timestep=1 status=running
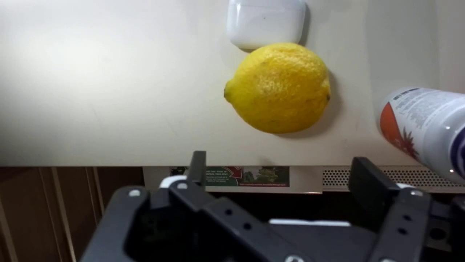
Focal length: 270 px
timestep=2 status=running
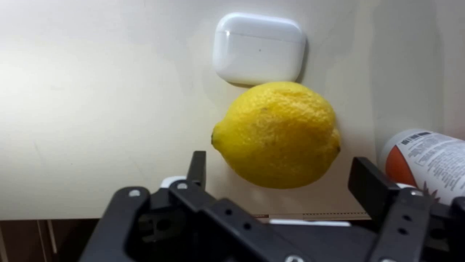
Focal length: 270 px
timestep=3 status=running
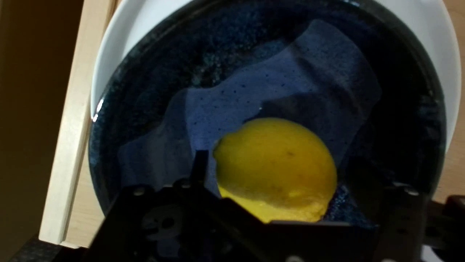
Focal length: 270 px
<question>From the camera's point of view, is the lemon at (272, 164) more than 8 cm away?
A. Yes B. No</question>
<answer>A</answer>
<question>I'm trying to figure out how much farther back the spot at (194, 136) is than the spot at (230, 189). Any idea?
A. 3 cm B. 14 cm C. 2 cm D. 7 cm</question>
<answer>A</answer>
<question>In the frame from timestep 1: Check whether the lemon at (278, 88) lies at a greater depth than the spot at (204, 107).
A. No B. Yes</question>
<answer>A</answer>
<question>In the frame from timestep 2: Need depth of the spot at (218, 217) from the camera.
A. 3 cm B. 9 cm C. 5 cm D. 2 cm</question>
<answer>B</answer>
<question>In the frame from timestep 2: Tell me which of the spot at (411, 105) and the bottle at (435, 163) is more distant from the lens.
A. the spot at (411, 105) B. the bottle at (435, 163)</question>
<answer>A</answer>
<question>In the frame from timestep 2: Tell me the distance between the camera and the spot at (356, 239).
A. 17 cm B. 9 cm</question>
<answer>B</answer>
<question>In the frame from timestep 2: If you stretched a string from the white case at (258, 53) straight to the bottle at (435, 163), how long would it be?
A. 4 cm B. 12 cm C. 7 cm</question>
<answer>B</answer>
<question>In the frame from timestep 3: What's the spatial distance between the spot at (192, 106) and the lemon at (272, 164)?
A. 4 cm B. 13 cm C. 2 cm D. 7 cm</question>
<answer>D</answer>
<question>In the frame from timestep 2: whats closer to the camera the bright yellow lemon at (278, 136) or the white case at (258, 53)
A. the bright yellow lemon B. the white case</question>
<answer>A</answer>
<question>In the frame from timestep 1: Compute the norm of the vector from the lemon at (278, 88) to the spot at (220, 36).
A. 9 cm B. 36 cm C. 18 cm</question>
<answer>A</answer>
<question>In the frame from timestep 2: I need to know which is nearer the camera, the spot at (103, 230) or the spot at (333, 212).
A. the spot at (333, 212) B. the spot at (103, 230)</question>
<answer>B</answer>
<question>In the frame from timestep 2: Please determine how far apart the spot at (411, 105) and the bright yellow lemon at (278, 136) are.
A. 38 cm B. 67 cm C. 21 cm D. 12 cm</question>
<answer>D</answer>
